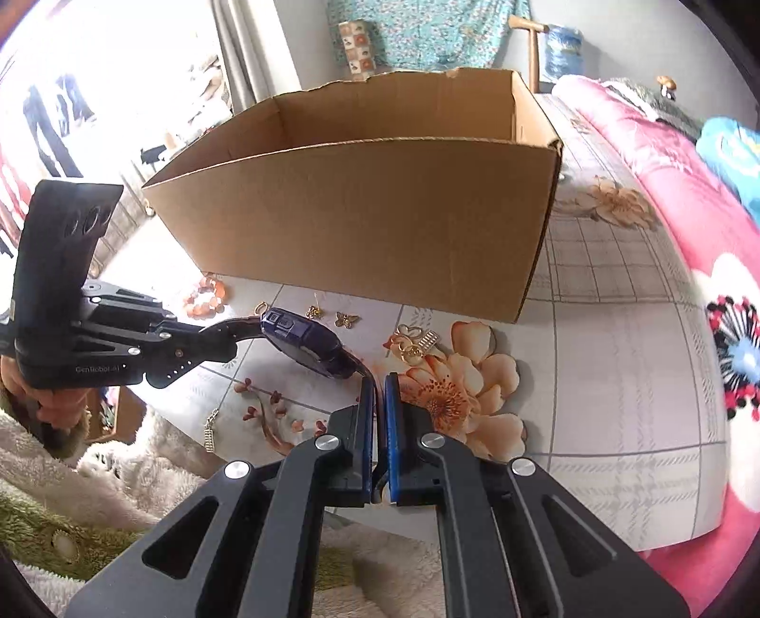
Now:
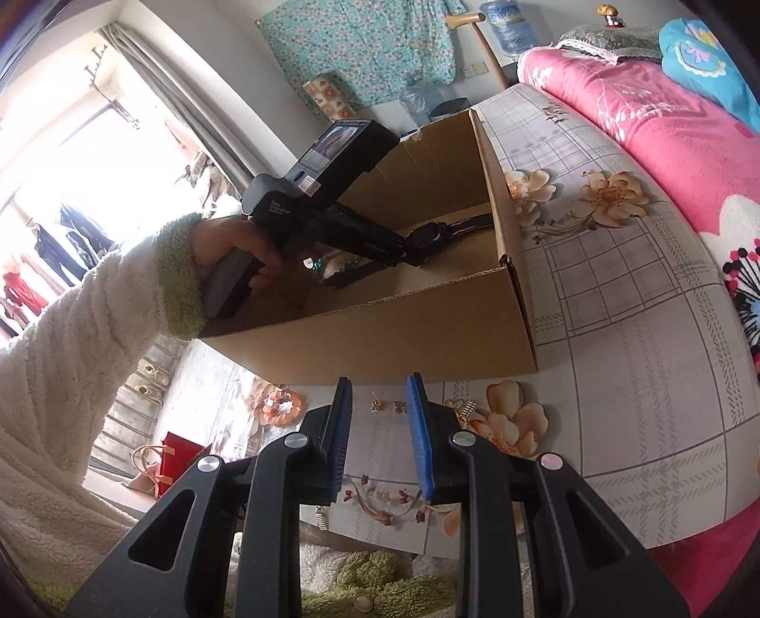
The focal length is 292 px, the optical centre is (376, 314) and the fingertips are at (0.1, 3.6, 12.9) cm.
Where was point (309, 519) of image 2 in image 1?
[196, 435]
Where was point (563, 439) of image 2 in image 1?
[533, 404]
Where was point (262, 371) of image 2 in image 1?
[195, 249]
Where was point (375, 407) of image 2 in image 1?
[312, 313]
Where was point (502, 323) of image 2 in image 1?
[510, 237]
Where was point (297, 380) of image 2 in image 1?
[229, 268]
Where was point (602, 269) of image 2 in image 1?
[597, 253]
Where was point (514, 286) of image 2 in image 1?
[553, 179]
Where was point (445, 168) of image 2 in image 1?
[465, 114]
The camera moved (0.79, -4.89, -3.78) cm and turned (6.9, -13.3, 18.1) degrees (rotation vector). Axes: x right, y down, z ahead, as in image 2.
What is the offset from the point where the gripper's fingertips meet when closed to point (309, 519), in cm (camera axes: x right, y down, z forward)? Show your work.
Same point in image 1: (196, 435)
Lens distortion: too large to triangulate
Depth ~ 20.7 cm
Right of the camera ~ -6.0 cm
Down from the camera ~ 18.1 cm
From the fingertips = (right, down, depth) - fingertips = (-6.0, 18.1, 20.7) - (0.1, 3.6, 12.9) = (-6.1, 14.5, 7.8) cm
Between the fingers? no
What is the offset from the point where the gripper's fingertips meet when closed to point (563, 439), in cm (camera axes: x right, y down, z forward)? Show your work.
Same point in image 1: (533, 404)
Lens distortion: too large to triangulate
Depth ~ 14.3 cm
Right of the camera ~ 11.6 cm
Down from the camera ~ 7.8 cm
From the fingertips = (right, down, depth) - fingertips = (11.6, 7.8, 14.3) - (0.1, 3.6, 12.9) = (11.5, 4.2, 1.4) cm
Between the fingers? no
